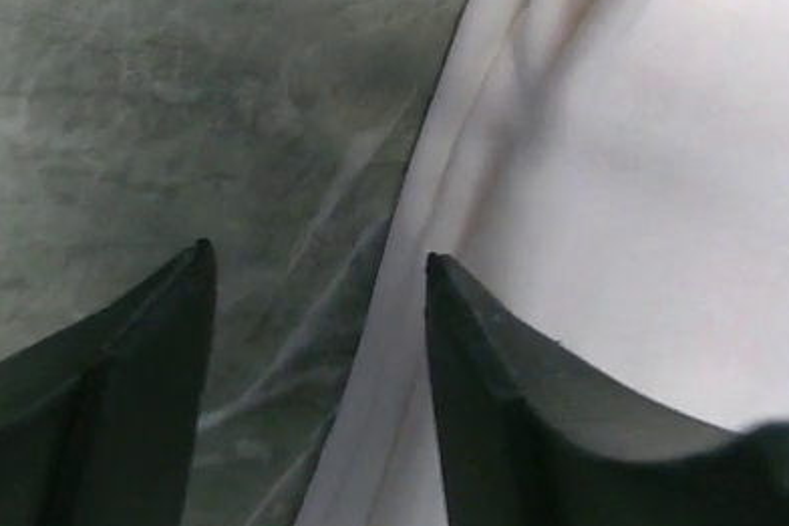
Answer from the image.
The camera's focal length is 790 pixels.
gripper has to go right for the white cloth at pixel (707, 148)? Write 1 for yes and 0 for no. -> 1
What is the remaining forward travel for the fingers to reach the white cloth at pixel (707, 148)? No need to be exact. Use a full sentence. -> The along-axis distance from the fingertips to the white cloth at pixel (707, 148) works out to 30 millimetres.
